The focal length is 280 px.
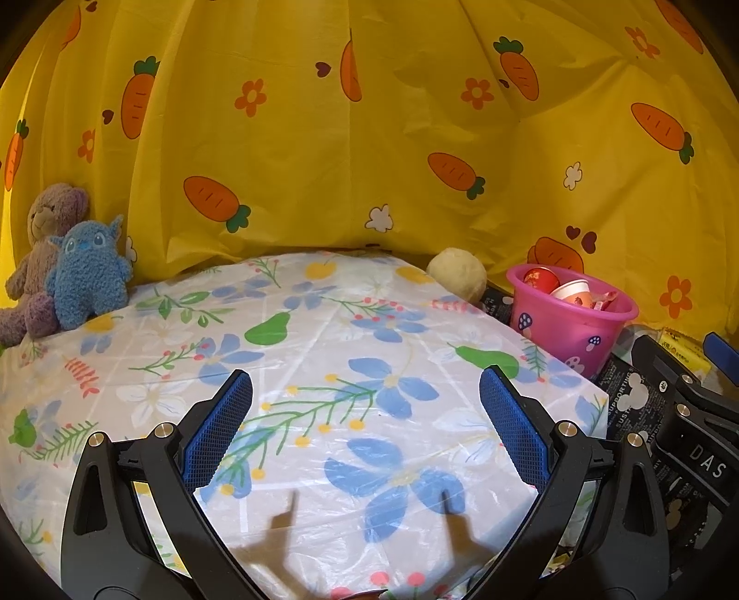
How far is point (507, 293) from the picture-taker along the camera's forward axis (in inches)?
26.81

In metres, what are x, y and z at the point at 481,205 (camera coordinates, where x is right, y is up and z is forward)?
(0.310, 0.237, 0.681)

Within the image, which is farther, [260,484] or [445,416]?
[445,416]

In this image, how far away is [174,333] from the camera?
1.120ft

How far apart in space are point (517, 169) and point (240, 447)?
798mm

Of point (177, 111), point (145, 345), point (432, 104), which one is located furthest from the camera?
point (432, 104)

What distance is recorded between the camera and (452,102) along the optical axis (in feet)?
1.75

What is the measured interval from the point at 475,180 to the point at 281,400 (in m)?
0.67

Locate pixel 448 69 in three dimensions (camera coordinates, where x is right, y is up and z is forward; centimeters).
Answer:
(19.1, 51.7, 47.2)

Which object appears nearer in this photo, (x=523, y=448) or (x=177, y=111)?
(x=523, y=448)

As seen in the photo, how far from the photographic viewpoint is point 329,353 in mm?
331

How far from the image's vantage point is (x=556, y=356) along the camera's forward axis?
0.32 meters

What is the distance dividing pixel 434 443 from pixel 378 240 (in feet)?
1.55

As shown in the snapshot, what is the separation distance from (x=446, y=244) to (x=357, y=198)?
29.1 centimetres

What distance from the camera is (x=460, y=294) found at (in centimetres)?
57.6

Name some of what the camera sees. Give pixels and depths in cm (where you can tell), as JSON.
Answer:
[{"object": "blue plush", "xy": [88, 277]}, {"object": "brown bear", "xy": [42, 258]}, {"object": "flowered tablecloth", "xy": [324, 369], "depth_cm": 30.2}]

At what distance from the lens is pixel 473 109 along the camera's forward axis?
1.765 feet

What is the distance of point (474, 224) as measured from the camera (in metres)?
0.71
